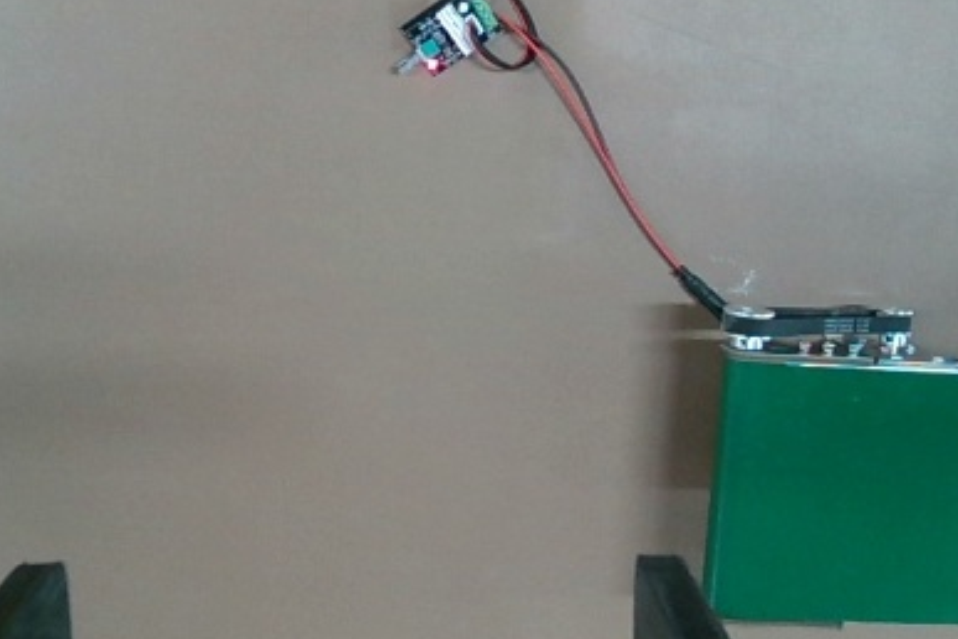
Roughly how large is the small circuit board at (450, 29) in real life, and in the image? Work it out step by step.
True size ≈ 6.3 cm
Edges: (397, 66), (487, 5)
Apparent size = √((487 - 397)² + (66 - 5)²) = 109 px
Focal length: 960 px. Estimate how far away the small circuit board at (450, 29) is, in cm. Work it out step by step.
Depth = focal length × true size / apparent size = 960 × 6.3 / 109 = 55.5 cm
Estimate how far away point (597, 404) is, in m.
0.596
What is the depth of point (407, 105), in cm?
57.1
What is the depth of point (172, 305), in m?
0.577
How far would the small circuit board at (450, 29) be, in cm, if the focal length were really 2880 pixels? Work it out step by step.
Depth = focal length × true size / apparent size = 2880 × 6.3 / 109 = 166.5 cm
